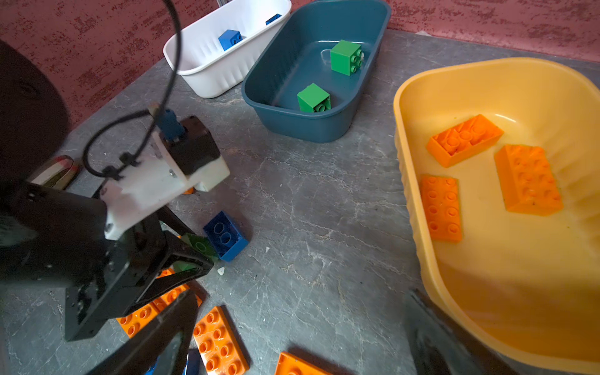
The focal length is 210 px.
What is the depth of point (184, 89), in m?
0.447
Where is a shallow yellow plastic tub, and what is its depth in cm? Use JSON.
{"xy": [513, 282], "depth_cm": 18.4}
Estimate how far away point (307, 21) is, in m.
0.380
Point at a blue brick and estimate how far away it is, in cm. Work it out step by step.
Location: (226, 237)
Edge pixels: (211, 219), (237, 254)
Apparent size = sqrt((237 - 211)**2 + (254 - 219)**2) = 44 px
Physical size ~ 5.2 cm
Depth = focal length * physical size / apparent size = 210 * 5.2 / 44 = 24.8 cm
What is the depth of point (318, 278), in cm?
22.3
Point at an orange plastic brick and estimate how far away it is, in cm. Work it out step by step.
Location: (473, 136)
Edge pixels: (457, 125), (472, 156)
Apparent size = sqrt((472 - 457)**2 + (156 - 125)**2) = 34 px
Physical size ~ 3.8 cm
Depth = focal length * physical size / apparent size = 210 * 3.8 / 34 = 23.5 cm
